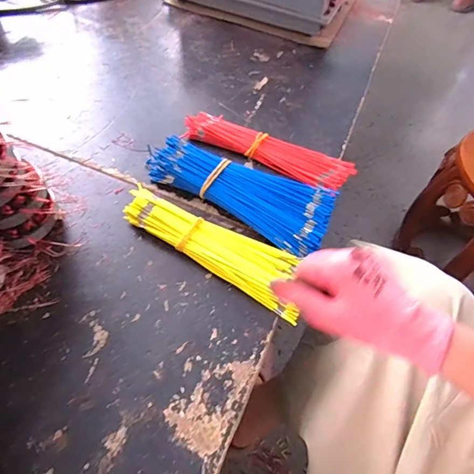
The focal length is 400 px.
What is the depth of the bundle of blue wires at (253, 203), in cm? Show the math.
Edge pixels: (146, 164), (327, 227)
Physical size ≈ 25.0 cm
Apparent size = √((327 - 146)² + (227 - 164)²) = 192 px
Distance from the camera = focal length · physical size / apparent size = 400 · 25.0 / 192 = 52.1 cm
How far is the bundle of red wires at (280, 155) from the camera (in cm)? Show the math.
Edge pixels: (184, 121), (346, 180)
Physical size ≈ 24.7 cm
Apparent size = √((346 - 184)² + (180 - 121)²) = 172 px
Distance from the camera = focal length · physical size / apparent size = 400 · 24.7 / 172 = 57.4 cm
